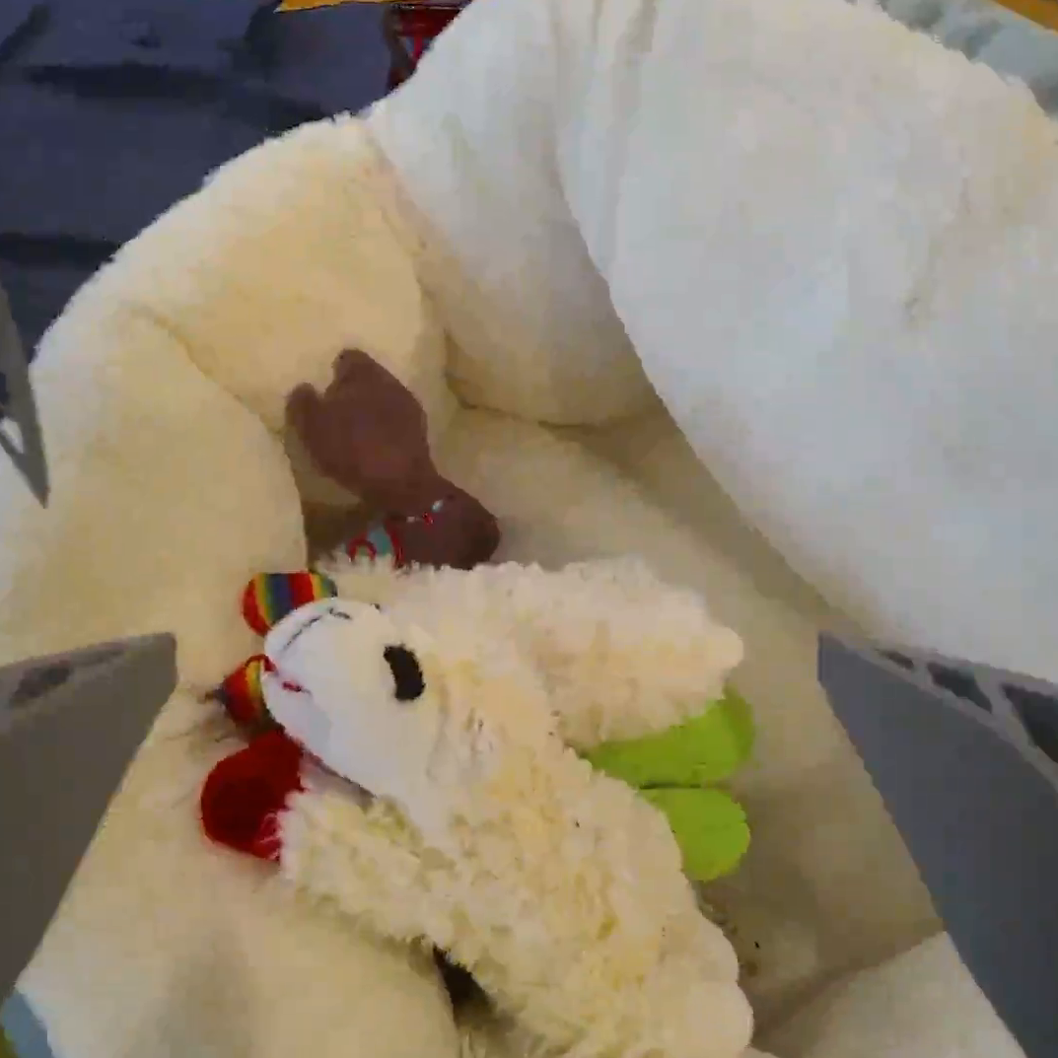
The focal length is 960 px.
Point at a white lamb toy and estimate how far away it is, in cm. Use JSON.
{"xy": [451, 822], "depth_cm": 22.9}
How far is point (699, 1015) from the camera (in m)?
0.23
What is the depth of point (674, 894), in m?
0.24
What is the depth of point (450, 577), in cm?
29.9
